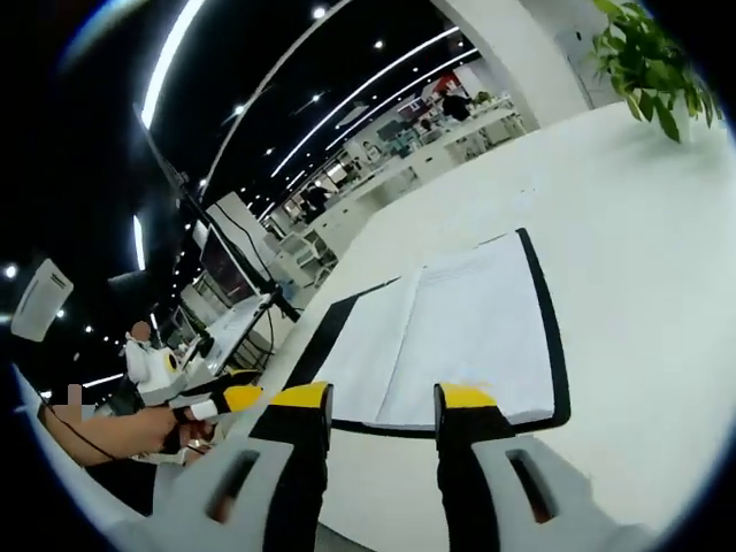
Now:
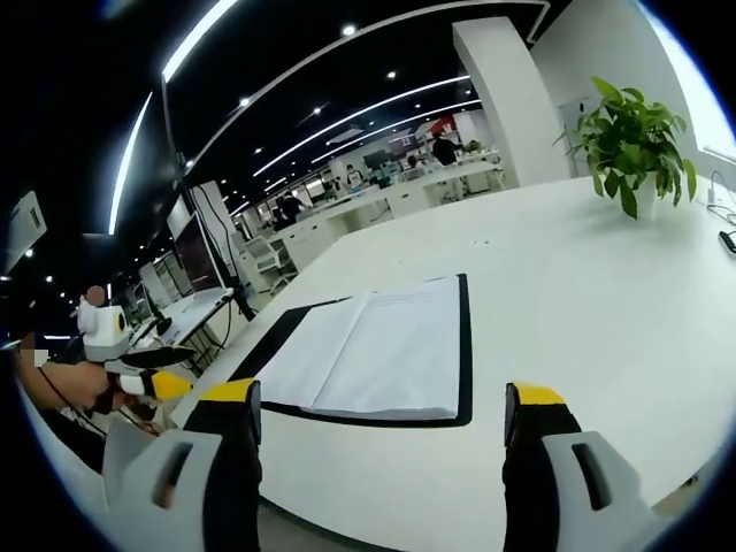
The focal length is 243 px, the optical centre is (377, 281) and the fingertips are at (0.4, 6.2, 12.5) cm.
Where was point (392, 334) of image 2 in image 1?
[459, 313]
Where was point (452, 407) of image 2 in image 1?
[546, 404]
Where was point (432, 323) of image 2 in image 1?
[502, 292]
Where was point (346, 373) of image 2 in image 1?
[412, 370]
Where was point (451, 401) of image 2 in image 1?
[546, 395]
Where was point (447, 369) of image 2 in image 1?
[534, 351]
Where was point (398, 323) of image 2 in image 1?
[462, 299]
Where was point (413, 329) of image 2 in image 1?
[482, 304]
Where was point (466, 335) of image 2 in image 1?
[544, 302]
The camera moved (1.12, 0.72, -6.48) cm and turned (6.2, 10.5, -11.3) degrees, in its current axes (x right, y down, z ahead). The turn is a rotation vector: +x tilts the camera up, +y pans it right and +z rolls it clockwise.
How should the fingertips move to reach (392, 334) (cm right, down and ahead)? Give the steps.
Same point in image 1: (459, 313)
Lens distortion: too large to triangulate
Estimated depth ≈ 37.4 cm
Right of the camera = (x - centre x) × depth / focal length = (392 - 377) × 37.4 / 243 = 2.3 cm
Down from the camera = (y - centre y) × depth / focal length = (334 - 281) × 37.4 / 243 = 8.2 cm
From the fingertips = (right, down, depth) - fingertips = (2.3, 8.2, 37.4) - (0.4, 6.2, 12.5) = (1.9, 2.0, 24.9) cm
Between the fingers? no
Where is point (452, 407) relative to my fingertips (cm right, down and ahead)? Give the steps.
Same point in image 1: (546, 404)
Lens distortion: too large to triangulate
Estimated depth ≈ 21.7 cm
Right of the camera ≈ 7.7 cm
Down from the camera ≈ 13.0 cm
From the fingertips = (right, down, depth) - fingertips = (7.7, 13.0, 21.7) - (0.4, 6.2, 12.5) = (7.3, 6.8, 9.2) cm
Between the fingers? no
